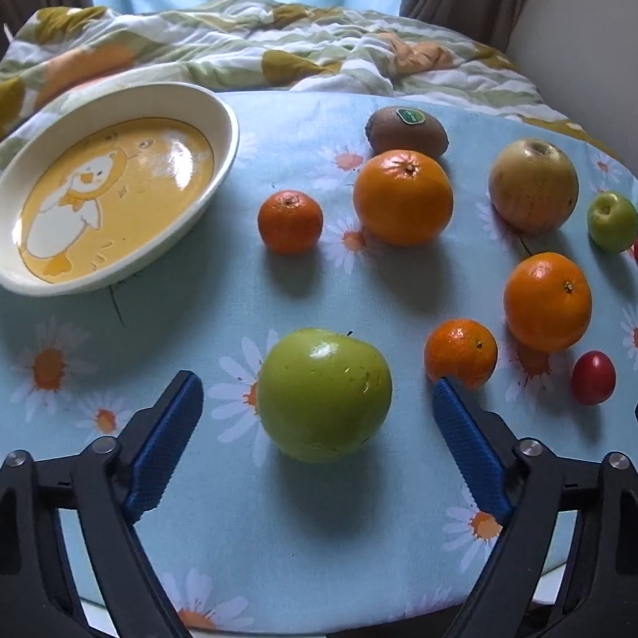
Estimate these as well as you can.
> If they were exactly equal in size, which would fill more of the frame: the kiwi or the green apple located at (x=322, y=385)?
the green apple
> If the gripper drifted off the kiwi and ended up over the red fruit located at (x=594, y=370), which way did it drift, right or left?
right
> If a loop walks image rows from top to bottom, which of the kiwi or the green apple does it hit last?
the green apple
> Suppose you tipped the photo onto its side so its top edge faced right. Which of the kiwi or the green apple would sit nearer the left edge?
the green apple
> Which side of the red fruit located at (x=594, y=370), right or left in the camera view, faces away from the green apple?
right
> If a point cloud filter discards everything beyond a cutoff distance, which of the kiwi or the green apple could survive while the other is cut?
the green apple
